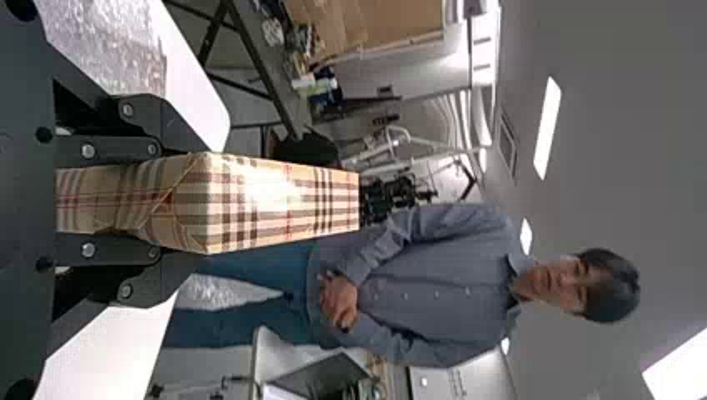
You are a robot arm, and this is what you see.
Prompt: Please tell me the depth of the spot at pixel 527,47 as seen from the camera. [meters] Return JSON.
Response: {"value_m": 3.93}

Prompt: Does the spot at pixel 559,159 appear deeper in the image than the spot at pixel 285,144? Return JSON.
Response: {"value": true}

Prompt: Can you tell if the spot at pixel 599,19 is closer to the camera than the spot at pixel 562,352? Return JSON.
Response: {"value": true}

Prompt: What's the depth to the spot at pixel 384,49 (meters)? Return JSON.
Response: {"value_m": 3.80}

Prompt: Distance from the spot at pixel 599,19 to the spot at pixel 384,49 (meters)? Return JSON.
Response: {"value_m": 1.92}

